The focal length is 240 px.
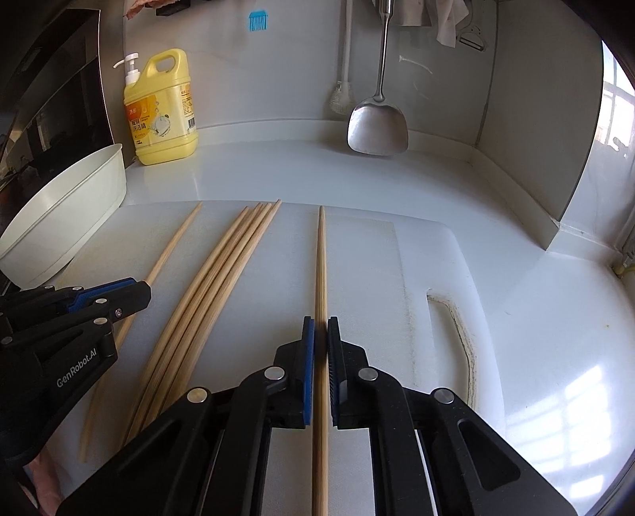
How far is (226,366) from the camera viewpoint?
113 millimetres

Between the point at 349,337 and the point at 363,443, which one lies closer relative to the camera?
the point at 363,443

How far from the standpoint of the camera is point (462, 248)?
20.1 cm

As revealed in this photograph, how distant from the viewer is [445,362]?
119 mm

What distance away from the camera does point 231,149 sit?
369 mm

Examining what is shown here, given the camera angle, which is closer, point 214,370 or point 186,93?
point 214,370

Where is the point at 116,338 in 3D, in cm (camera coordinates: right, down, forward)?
(-13.3, 4.4, 11.5)

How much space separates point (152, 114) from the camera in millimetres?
283

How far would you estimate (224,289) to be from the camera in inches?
5.70

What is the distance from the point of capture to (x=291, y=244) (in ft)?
0.587

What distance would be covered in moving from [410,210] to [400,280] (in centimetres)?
11.2

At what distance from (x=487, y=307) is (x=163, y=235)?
0.278 meters

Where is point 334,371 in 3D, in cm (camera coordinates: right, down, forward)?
(0.6, 3.5, 8.1)

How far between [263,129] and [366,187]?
25.7cm

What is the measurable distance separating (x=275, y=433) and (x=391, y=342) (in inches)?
3.06

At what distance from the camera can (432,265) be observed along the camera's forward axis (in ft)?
0.557

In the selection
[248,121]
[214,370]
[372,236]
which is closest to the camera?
[214,370]
